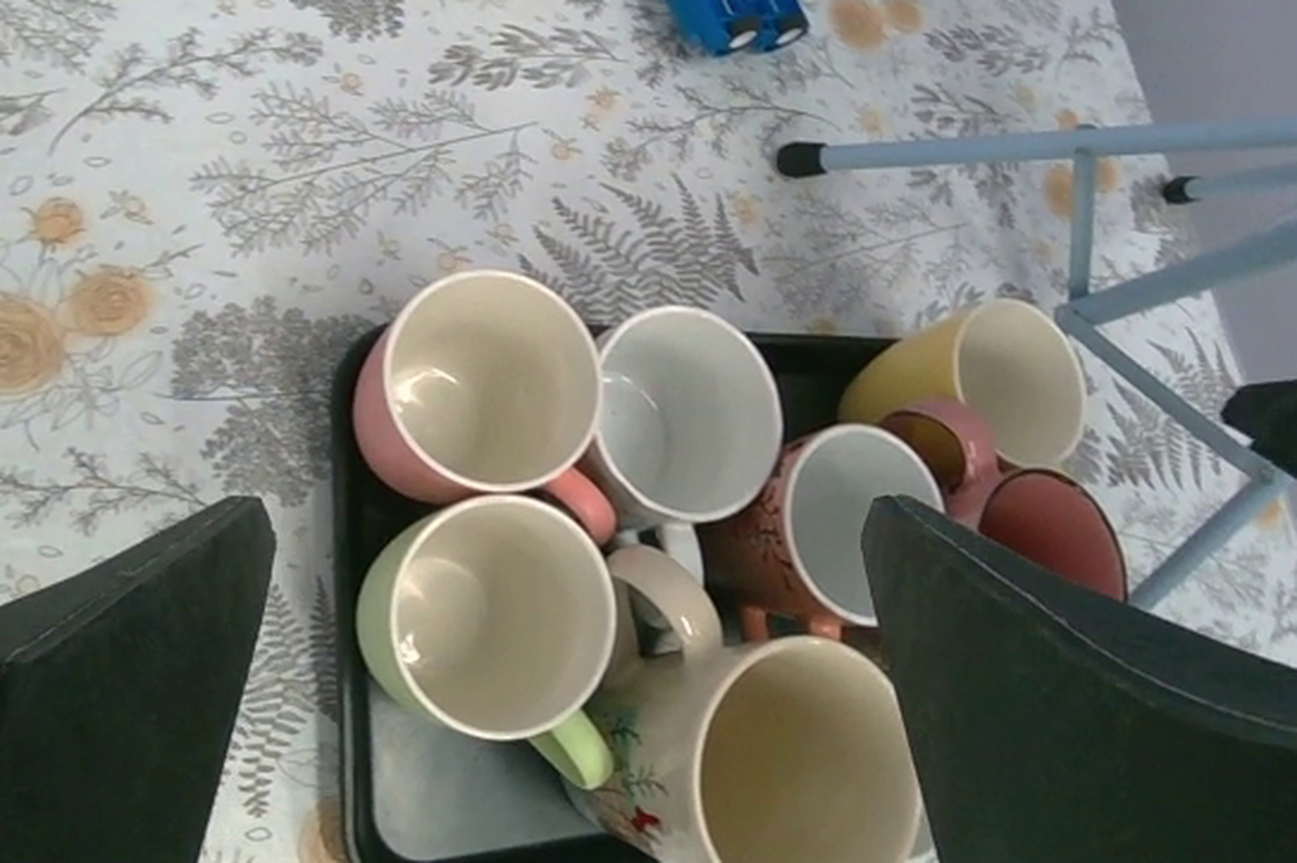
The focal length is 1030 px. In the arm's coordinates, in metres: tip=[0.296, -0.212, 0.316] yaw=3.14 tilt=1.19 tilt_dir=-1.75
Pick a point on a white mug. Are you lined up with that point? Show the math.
White mug: pixel (764, 792)
Where the gripper would land if lowered vertically: (278, 607)
Gap right in the picture ≈ 0.173 m
Gap up in the picture ≈ -0.069 m
Picture right, in the arm's axes = (cos(yaw), sin(yaw)) = (cos(3.14), sin(3.14)) = (-1.000, 0.002)
Picture up, in the arm's axes = (-sin(yaw), cos(yaw)) = (-0.002, -1.000)
Move = gap right · picture right + gap up · picture up = 0.173 · (-1.000, 0.002) + (-0.069) · (-0.002, -1.000) = (-0.173, 0.069) m
Target = tip + move = (0.296, -0.212) + (-0.173, 0.069) = (0.123, -0.143) m
Distance to move = √((-0.173)² + 0.069²) = 0.186 m
Lined up (within 0.02 m)? 0.186 ≥ 0.02, so no
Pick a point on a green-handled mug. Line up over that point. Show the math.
Green-handled mug: pixel (489, 621)
Where the gripper would land if lowered vertically: (278, 607)
Gap right in the picture ≈ 0.074 m
Gap up in the picture ≈ -0.006 m
Picture right, in the arm's axes = (cos(yaw), sin(yaw)) = (cos(3.14), sin(3.14)) = (-1.000, 0.002)
Picture up, in the arm's axes = (-sin(yaw), cos(yaw)) = (-0.002, -1.000)
Move = gap right · picture right + gap up · picture up = 0.074 · (-1.000, 0.002) + (-0.006) · (-0.002, -1.000) = (-0.074, 0.006) m
Target = tip + move = (0.296, -0.212) + (-0.074, 0.006) = (0.222, -0.206) m
Distance to move = √((-0.074)² + 0.006²) = 0.074 m
Lined up to begin with (within 0.02 m)? 0.074 ≥ 0.02, so no
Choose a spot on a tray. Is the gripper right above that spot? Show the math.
Tray: pixel (468, 835)
Where the gripper would land if lowered vertically: (278, 607)
Gap right in the picture ≈ 0.084 m
Gap up in the picture ≈ -0.091 m
Picture right, in the arm's axes = (cos(yaw), sin(yaw)) = (cos(3.14), sin(3.14)) = (-1.000, 0.002)
Picture up, in the arm's axes = (-sin(yaw), cos(yaw)) = (-0.002, -1.000)
Move = gap right · picture right + gap up · picture up = 0.084 · (-1.000, 0.002) + (-0.091) · (-0.002, -1.000) = (-0.084, 0.091) m
Target = tip + move = (0.296, -0.212) + (-0.084, 0.091) = (0.212, -0.121) m
Distance to move = √((-0.084)² + 0.091²) = 0.124 m
Lined up (within 0.02 m)? 0.124 ≥ 0.02, so no
